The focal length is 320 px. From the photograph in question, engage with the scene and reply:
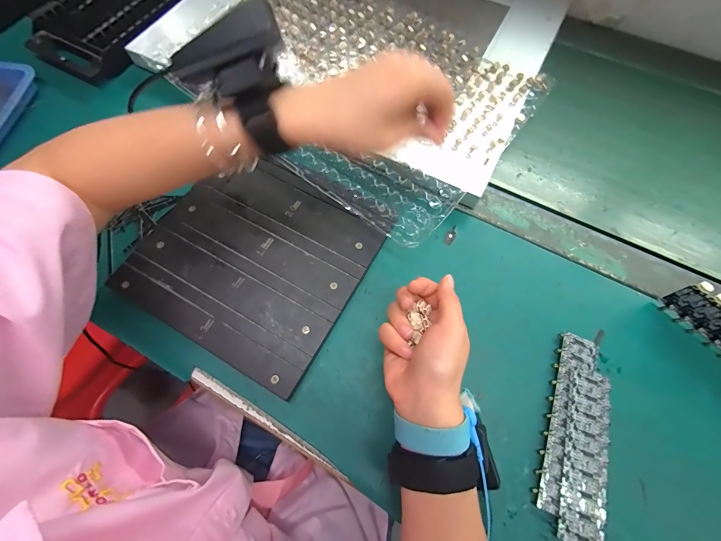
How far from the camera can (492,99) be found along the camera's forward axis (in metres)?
0.400

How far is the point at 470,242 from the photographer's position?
365mm

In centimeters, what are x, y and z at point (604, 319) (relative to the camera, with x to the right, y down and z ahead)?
(25.4, 5.1, 33.2)

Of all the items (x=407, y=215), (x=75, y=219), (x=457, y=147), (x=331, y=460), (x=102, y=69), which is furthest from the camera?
(x=102, y=69)

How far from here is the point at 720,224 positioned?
14.45 inches

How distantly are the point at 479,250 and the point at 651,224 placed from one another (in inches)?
7.86

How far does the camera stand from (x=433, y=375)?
8.99 inches

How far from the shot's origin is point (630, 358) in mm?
318

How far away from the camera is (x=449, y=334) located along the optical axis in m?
0.235

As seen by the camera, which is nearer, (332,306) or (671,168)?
(332,306)

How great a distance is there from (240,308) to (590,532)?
1.182ft

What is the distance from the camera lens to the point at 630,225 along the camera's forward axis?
14.39 inches

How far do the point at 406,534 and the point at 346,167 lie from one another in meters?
0.340

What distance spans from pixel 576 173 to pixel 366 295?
12.02 inches

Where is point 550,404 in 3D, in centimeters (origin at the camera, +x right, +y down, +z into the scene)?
(17.7, 12.5, 29.8)

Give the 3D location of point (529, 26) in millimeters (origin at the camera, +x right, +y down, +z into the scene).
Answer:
(243, -350, 459)

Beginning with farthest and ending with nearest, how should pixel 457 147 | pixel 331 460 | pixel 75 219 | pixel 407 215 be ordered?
pixel 457 147
pixel 407 215
pixel 331 460
pixel 75 219

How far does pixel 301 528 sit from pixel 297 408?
6.29 inches

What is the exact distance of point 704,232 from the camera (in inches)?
14.18

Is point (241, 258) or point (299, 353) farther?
point (241, 258)

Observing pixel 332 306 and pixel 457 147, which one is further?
pixel 457 147

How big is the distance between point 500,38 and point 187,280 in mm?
517

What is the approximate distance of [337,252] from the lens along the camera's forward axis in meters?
0.345
